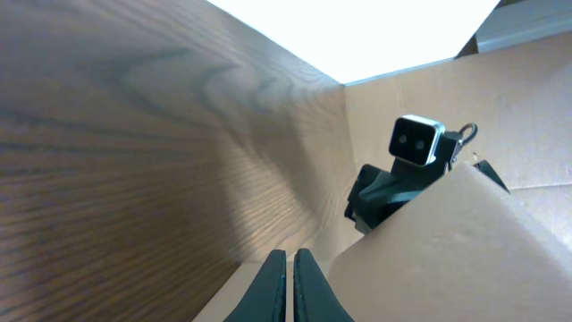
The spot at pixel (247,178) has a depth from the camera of 347 millimetres.
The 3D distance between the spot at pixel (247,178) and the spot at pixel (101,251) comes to 187 millimetres.
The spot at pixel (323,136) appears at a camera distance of 691 millimetres.
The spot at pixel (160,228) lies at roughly 220 millimetres from the camera.
